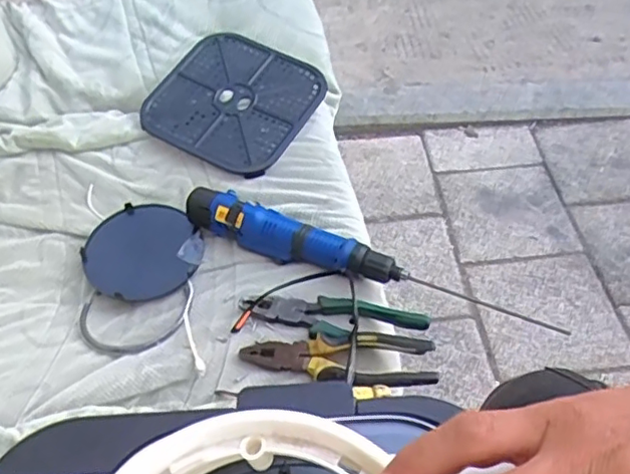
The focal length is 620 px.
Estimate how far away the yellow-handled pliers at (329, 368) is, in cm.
60.8
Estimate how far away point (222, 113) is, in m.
0.855
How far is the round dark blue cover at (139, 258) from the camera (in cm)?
75.2
